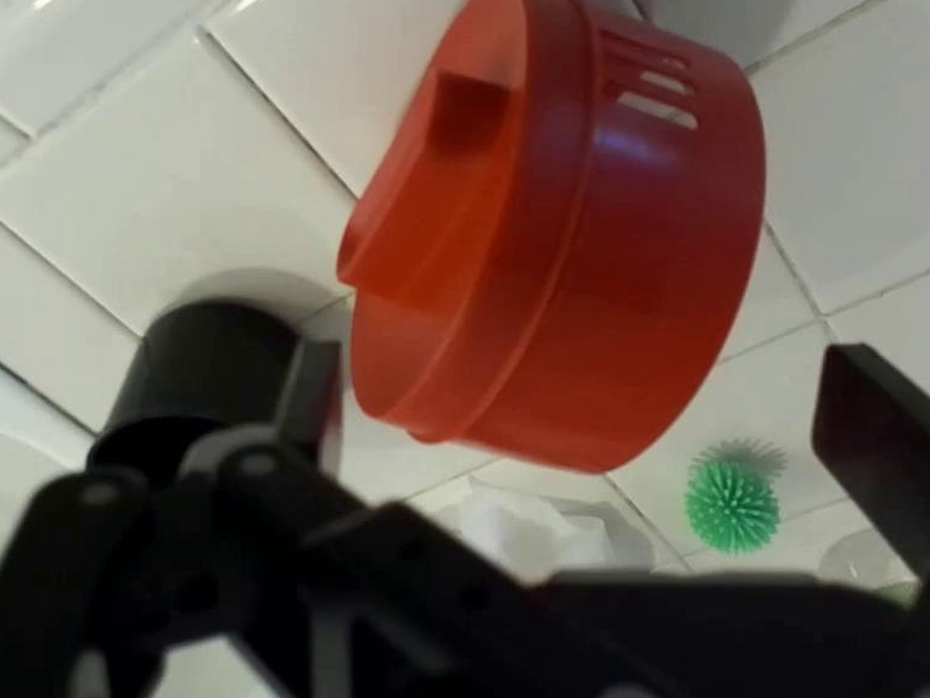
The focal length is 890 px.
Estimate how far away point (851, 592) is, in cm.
9.5
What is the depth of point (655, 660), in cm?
8.3
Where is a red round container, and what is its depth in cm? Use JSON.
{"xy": [609, 243], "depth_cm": 18.3}
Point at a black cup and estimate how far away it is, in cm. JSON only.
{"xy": [206, 366], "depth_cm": 31.6}
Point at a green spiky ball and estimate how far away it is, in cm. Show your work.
Pixel: (733, 504)
Edges: (732, 459), (732, 553)
Apparent size = 553 - 459 = 94 px
Actual size ≈ 3.9 cm
Distance = focal length * actual size / apparent size = 890 * 3.9 / 94 = 36.9 cm
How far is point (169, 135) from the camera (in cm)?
30.0
